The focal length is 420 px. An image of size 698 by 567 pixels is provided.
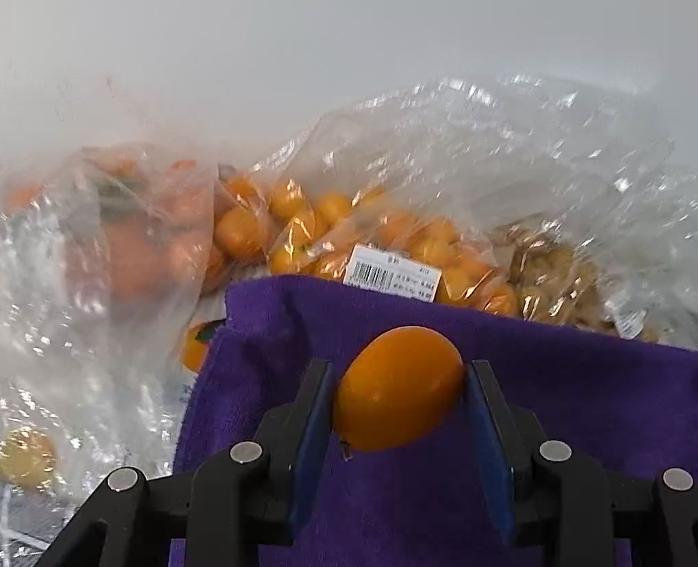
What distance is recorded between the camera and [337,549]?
0.549 feet

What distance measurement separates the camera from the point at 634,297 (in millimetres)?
251

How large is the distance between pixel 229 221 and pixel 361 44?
153 millimetres

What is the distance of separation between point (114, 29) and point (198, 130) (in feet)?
0.378

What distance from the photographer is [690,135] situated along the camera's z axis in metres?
0.275

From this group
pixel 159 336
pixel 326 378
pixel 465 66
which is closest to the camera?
pixel 326 378

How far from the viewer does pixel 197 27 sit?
0.251 m

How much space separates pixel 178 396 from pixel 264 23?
0.798 feet

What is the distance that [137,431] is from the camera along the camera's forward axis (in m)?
0.190

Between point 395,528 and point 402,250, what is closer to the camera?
point 395,528

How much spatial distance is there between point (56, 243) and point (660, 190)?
41.7cm

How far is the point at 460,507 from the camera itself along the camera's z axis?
0.611 ft

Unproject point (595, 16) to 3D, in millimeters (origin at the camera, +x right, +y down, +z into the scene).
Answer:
(175, -197, 223)

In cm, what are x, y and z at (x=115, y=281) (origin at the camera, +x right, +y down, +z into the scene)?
(-12.7, 0.0, 20.2)

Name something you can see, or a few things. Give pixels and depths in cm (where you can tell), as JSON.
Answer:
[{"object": "purple towel", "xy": [577, 440]}, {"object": "loose yellow fruit", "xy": [23, 457]}, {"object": "smooth oval orange fruit", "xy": [399, 387], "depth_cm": 10.8}]

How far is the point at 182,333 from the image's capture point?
0.200m

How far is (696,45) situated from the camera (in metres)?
0.217

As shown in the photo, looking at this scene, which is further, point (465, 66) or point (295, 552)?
point (465, 66)
